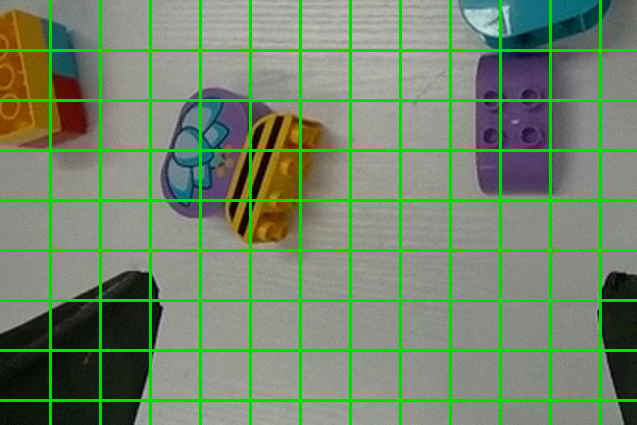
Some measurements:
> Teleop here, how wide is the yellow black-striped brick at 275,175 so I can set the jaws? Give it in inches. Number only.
1.3
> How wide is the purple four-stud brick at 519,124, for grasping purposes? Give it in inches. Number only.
1.3
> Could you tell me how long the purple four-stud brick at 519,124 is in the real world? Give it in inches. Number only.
2.3
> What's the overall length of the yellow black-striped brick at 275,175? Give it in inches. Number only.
2.4
